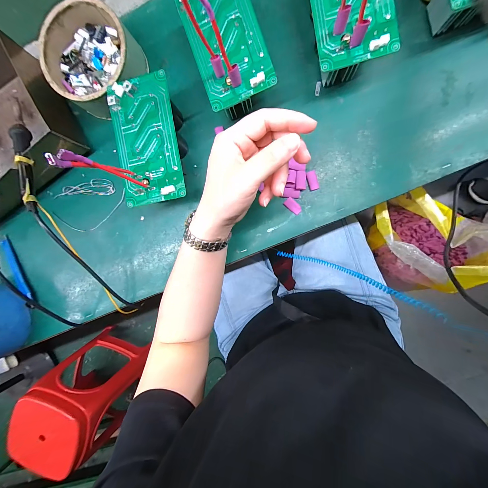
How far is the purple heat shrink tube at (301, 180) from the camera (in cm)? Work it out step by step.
Opposite edges: (301, 170), (301, 190)
Real size: about 2.7 cm
Size in pixels = 190 - 170 = 20 px
Focal length: about 220 px
Distance = focal length * real size / size in pixels = 220 * 2.7 / 20 = 29.7 cm
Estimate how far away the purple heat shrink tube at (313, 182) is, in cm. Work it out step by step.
Opposite edges: (310, 170), (315, 190)
Real size: about 2.7 cm
Size in pixels = sqrt((315 - 310)^2 + (190 - 170)^2) = 21 px
Distance = focal length * real size / size in pixels = 220 * 2.7 / 21 = 28.3 cm
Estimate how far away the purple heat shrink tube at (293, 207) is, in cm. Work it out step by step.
Opposite edges: (286, 199), (300, 213)
Real size: about 2.7 cm
Size in pixels = sqrt((300 - 286)^2 + (213 - 199)^2) = 20 px
Distance = focal length * real size / size in pixels = 220 * 2.7 / 20 = 29.7 cm
